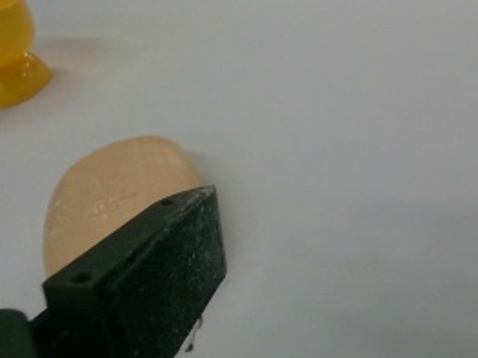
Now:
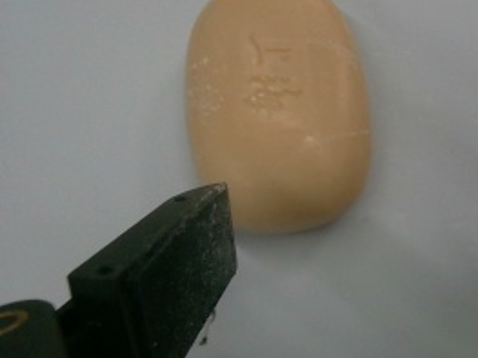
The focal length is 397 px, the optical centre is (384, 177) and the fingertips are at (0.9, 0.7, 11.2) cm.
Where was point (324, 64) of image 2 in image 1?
[157, 172]
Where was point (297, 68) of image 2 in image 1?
[132, 180]
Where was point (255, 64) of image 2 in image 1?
[99, 190]
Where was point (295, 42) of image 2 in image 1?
[131, 166]
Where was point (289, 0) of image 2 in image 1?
[129, 145]
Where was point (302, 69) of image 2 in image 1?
[137, 180]
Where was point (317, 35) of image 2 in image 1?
[149, 157]
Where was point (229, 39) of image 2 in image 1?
[79, 182]
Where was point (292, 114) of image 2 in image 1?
[128, 209]
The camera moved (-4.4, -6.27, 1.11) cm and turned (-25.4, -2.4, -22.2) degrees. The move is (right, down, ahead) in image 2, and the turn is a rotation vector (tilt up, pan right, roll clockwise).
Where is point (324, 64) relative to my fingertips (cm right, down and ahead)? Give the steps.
In image 1: (157, 172)
Lens distortion: small
Corrected for the turn = (157, 172) rotated by (25.4, 2.4, 22.2) degrees = (201, -112)
Disparity in y = -112 − 64 = -176 px
Pixels from centre = -112 − 177 = -289 px
Depth = (focal length × move down − pixels from centre × move ahead) / disparity = (397 × (-6.27) − (-289) × 1.11) / (-176) = (-2489.19 − (-320.79)) / (-176) = -2168.4 / (-176) = 12.3 cm
Right of the camera = (x − centre x) × depth / focal length = (324 − 384) × 12.3 / 397 = -1.9 cm
Down from the camera = (y − centre y) × depth / focal length = (64 − 177) × 12.3 / 397 = -3.5 cm
From the fingertips = (right, down, depth) − fingertips = (-1.9, -3.5, 12.3) − (0.9, 0.7, 11.2) = (-2.8, -4.2, 1.1) cm
Between the fingers? no
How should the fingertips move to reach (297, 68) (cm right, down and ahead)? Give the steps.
In image 1: (132, 180)
Lens distortion: small
Corrected for the turn = (132, 180) rotated by (25.4, 2.4, 22.2) degrees = (173, -113)
Disparity in y = -113 − 68 = -181 px
Pixels from centre = -113 − 177 = -290 px
Depth = (focal length × move down − pixels from centre × move ahead) / disparity = (397 × (-6.27) − (-290) × 1.11) / (-181) = (-2489.19 − (-321.9)) / (-181) = -2167.29 / (-181) = 12.0 cm
Right of the camera = (x − centre x) × depth / focal length = (297 − 384) × 12.0 / 397 = -2.6 cm
Down from the camera = (y − centre y) × depth / focal length = (68 − 177) × 12.0 / 397 = -3.3 cm
From the fingertips = (right, down, depth) − fingertips = (-2.6, -3.3, 12.0) − (0.9, 0.7, 11.2) = (-3.5, -4.0, 0.8) cm
Between the fingers? no
